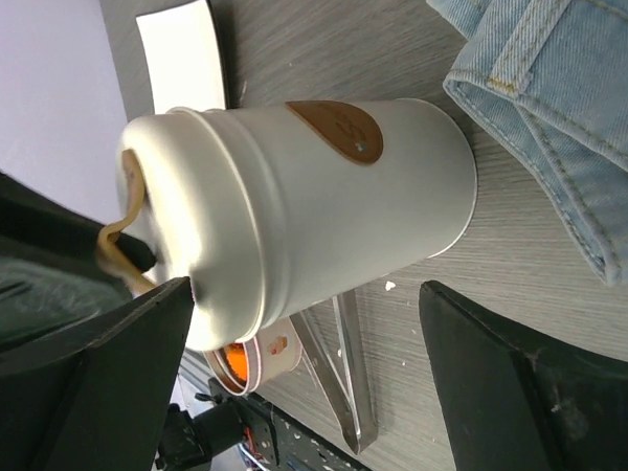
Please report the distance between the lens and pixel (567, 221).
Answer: 18.2 cm
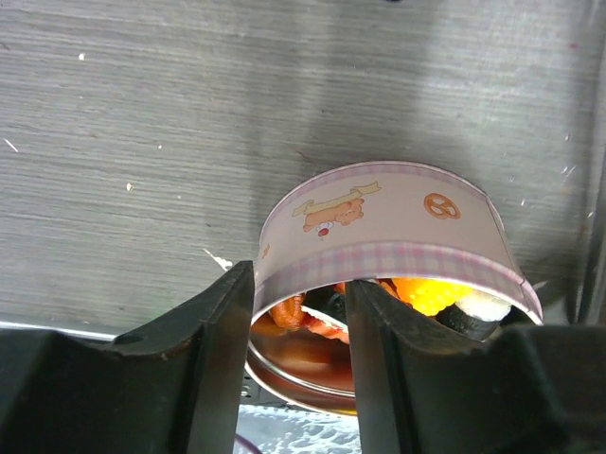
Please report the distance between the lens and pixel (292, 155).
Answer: 17.0 cm
